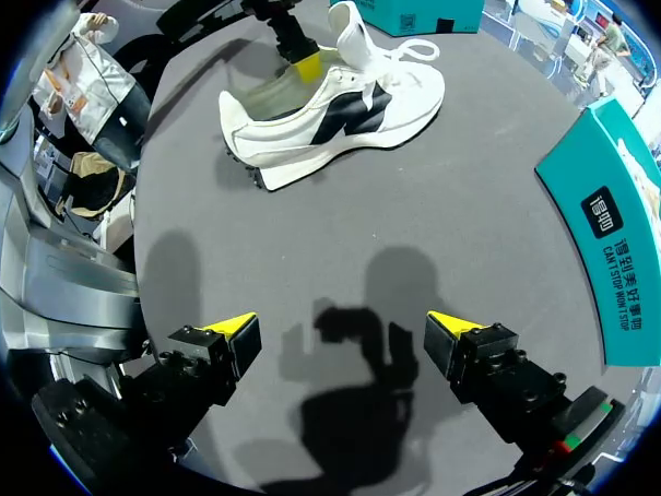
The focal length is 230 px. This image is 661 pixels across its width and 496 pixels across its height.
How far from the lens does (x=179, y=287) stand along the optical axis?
25.7cm

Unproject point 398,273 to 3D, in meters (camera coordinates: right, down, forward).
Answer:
(0.067, 0.026, 0.223)

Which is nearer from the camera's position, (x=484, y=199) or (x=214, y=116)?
(x=484, y=199)

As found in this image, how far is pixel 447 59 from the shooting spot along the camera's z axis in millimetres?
296

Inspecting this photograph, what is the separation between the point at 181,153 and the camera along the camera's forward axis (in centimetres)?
32.2

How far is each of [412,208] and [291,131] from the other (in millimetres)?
148

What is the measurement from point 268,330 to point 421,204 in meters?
0.21

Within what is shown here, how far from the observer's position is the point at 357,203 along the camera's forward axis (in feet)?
0.81

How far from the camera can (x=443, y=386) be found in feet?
0.61

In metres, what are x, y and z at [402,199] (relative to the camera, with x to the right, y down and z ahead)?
(0.079, -0.053, 0.241)

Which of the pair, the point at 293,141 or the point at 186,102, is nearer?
the point at 293,141

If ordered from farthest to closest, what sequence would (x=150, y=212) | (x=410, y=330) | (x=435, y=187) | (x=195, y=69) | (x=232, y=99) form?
(x=195, y=69) → (x=150, y=212) → (x=435, y=187) → (x=410, y=330) → (x=232, y=99)

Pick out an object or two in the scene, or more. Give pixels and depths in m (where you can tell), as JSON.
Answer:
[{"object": "upright tongue", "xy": [349, 20]}, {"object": "insole", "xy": [263, 92], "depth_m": 0.207}]

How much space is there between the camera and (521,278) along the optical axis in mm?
195

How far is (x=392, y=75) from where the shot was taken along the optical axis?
0.658ft

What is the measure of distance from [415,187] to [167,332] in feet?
1.21

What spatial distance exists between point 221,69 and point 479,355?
2.152ft

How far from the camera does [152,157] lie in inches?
13.39
